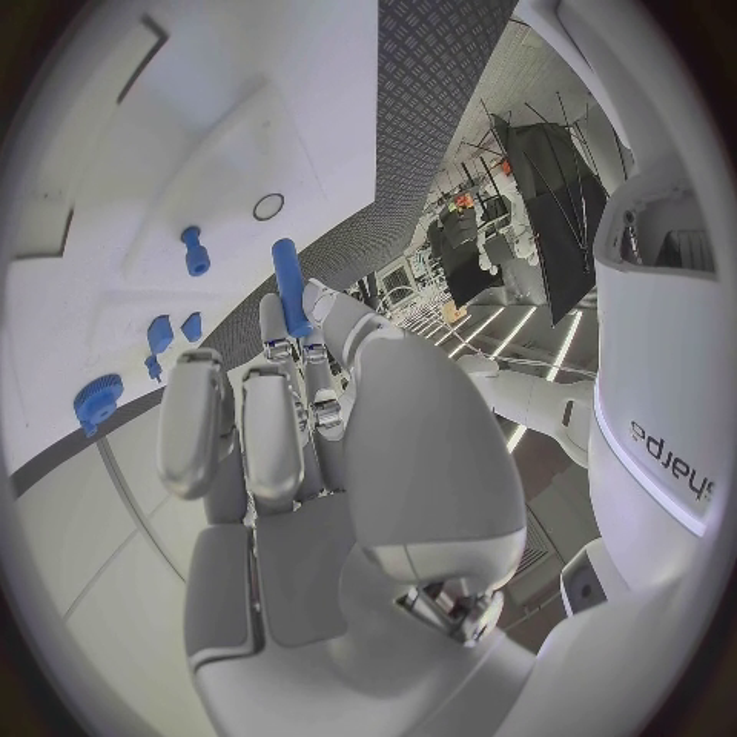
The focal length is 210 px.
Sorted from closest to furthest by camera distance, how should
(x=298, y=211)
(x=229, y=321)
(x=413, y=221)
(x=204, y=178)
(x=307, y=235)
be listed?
(x=204, y=178) < (x=298, y=211) < (x=307, y=235) < (x=229, y=321) < (x=413, y=221)

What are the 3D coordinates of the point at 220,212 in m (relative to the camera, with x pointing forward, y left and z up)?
(0.086, 0.079, 0.069)

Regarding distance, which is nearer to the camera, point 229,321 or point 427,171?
point 427,171

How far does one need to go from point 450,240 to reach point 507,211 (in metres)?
0.605

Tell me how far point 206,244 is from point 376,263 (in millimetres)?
456

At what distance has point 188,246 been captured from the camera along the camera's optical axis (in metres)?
0.081

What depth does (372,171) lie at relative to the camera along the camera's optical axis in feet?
0.488

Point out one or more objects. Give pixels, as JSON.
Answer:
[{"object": "blue peg", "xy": [289, 286]}]

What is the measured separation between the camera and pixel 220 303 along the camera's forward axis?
181 millimetres

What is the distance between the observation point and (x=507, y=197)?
145.3cm

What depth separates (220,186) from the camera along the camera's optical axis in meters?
0.072

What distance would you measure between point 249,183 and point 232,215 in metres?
0.021

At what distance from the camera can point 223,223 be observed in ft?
0.313

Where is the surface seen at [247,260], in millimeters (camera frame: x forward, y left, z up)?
(153, 98, 74)

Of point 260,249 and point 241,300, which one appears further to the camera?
point 241,300

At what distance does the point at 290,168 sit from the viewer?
0.097 metres

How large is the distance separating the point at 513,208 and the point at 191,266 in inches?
96.31

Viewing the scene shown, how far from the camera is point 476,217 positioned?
154.1cm
